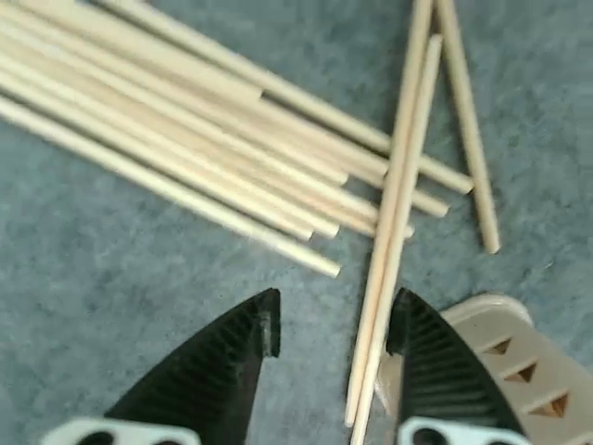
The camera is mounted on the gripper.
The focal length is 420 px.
The depth of pixel <540, 157> is 18.9 centimetres.
In this image, the depth of pixel <314, 320> is roughly 20.1 centimetres.
In camera coordinates, pixel <561, 244> has a depth of 20.1 centimetres.
The distance between the lens and pixel <90, 198> is 17.9 centimetres.
The range from the camera to pixel <200, 423> is 8.1 centimetres.
